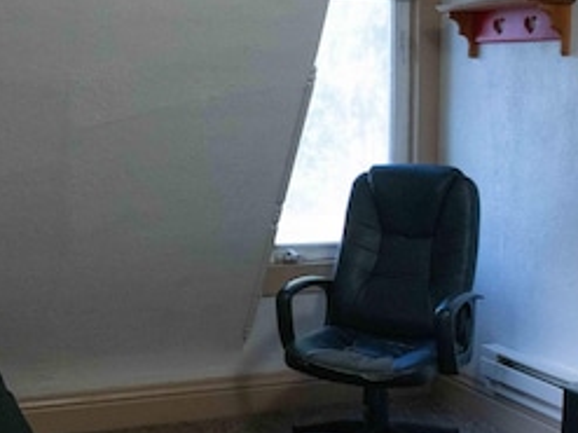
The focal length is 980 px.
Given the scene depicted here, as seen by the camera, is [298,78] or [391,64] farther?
[391,64]

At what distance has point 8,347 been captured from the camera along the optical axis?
3.70 m

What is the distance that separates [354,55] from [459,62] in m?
0.43

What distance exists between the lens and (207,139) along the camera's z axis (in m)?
3.41

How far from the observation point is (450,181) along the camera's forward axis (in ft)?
12.4

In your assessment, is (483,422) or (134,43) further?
(483,422)

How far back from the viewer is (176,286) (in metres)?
3.85

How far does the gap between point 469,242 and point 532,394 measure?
0.65 m

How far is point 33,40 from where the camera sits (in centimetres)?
290

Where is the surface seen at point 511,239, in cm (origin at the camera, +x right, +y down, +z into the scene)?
(85, 9, 402)

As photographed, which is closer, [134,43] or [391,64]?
[134,43]

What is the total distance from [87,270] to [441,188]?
53.4 inches

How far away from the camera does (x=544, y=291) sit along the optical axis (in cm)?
384

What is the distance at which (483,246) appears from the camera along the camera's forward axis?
416cm

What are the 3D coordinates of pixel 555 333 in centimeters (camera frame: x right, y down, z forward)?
(96, 43, 379)

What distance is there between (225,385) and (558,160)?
158cm

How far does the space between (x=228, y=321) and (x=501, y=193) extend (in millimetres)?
1204

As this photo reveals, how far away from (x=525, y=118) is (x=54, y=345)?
2002 millimetres

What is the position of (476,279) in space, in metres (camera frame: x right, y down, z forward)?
(0.75, 0.26, 4.20)

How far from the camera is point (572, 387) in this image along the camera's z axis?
2917 millimetres

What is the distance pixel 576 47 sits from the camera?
361 centimetres
